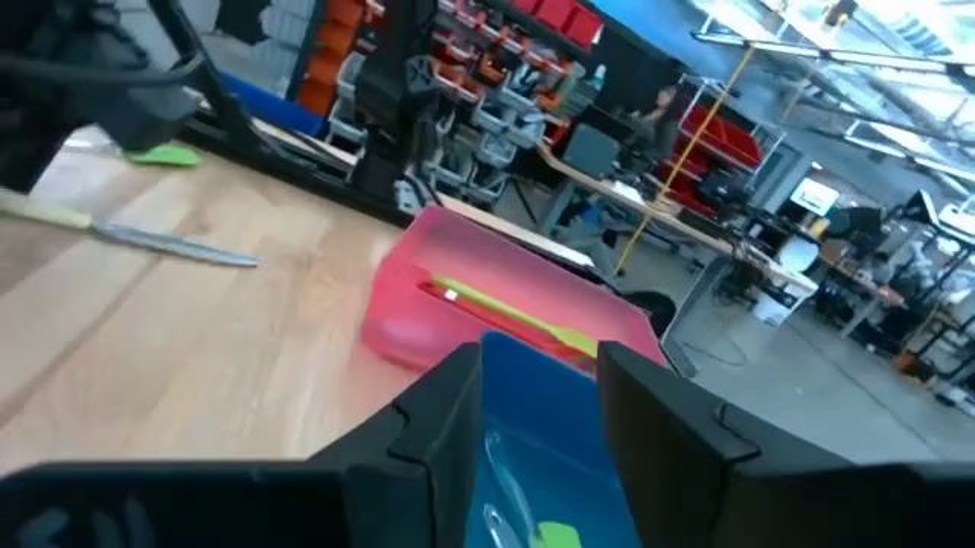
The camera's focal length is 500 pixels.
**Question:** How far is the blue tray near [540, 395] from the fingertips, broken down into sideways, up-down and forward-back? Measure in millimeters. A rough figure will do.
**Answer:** 25 to the right, then 147 down, then 205 forward

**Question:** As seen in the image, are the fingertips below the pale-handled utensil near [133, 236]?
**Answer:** yes

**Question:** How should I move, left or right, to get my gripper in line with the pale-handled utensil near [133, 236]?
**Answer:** left

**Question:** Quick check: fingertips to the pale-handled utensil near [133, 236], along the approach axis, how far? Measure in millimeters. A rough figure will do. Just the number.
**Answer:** 233

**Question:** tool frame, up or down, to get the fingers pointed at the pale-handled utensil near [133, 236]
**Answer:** down

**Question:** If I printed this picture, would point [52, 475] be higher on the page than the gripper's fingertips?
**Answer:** no

